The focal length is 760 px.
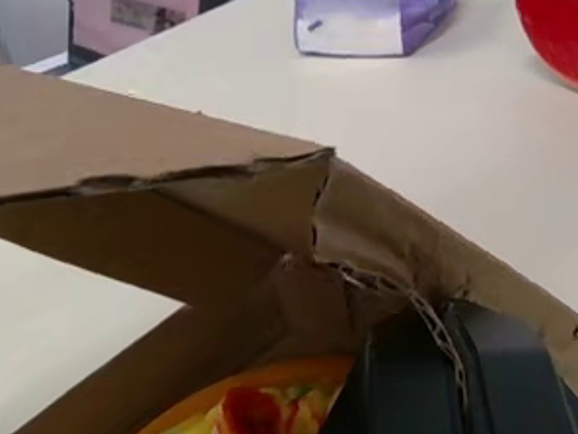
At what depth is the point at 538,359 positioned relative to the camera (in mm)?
72

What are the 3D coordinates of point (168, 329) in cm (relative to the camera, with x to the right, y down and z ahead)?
(-4.5, 4.3, 29.3)

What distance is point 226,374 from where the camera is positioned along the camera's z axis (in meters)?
0.31

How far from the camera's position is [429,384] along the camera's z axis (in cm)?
6.9

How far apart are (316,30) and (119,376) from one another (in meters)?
0.37

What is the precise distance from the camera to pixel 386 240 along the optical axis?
8.7cm

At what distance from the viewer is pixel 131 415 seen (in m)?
0.29

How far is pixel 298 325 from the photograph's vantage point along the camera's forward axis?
1.028 ft

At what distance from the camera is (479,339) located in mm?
74

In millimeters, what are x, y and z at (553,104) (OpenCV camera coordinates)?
(165, -70, 463)

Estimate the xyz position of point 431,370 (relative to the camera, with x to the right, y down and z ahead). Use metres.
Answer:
(0.014, 0.015, 0.071)

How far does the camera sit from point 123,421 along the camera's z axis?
0.29 m

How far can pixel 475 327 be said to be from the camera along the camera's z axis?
76 millimetres
